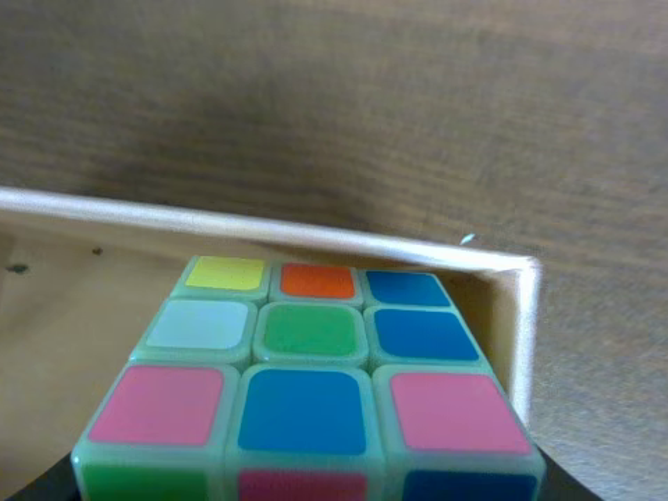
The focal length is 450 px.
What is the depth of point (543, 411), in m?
0.182
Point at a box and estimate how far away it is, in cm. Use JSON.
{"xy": [11, 280], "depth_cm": 20.5}
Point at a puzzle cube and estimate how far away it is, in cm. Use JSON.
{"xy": [148, 451], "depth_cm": 5.7}
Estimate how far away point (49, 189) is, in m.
0.212
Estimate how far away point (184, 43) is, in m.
0.215
